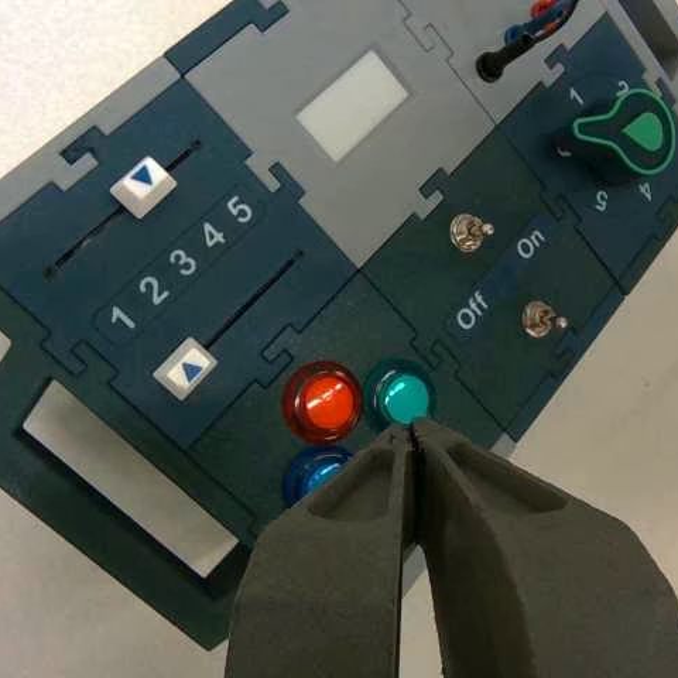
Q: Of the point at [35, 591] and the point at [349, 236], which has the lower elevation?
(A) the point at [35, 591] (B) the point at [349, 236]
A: A
